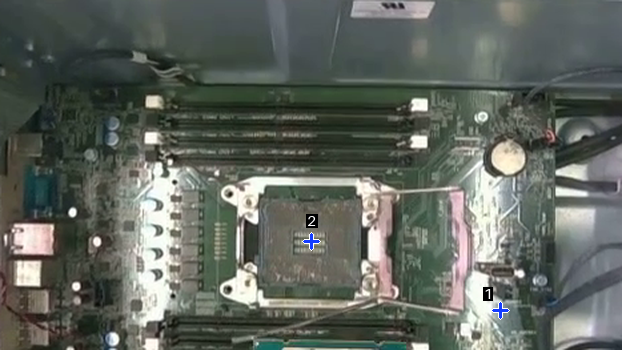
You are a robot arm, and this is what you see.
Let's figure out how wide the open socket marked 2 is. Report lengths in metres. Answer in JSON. {"answer_m": 0.086}
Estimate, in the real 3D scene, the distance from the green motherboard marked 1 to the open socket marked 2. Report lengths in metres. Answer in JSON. {"answer_m": 0.119}
